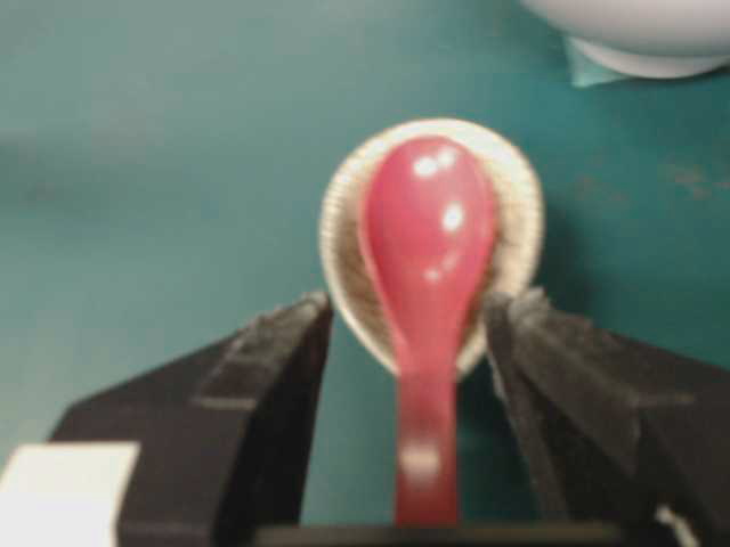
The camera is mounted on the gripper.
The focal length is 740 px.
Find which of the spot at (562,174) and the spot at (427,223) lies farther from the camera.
the spot at (562,174)

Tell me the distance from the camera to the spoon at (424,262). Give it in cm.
~20.9 centimetres

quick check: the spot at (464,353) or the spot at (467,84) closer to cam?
the spot at (464,353)

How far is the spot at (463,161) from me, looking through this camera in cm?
~22.3 centimetres

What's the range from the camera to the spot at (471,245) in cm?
~20.9 centimetres

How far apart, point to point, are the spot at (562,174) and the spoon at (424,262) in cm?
~7.2 centimetres

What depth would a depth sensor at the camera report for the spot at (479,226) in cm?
~21.2 centimetres

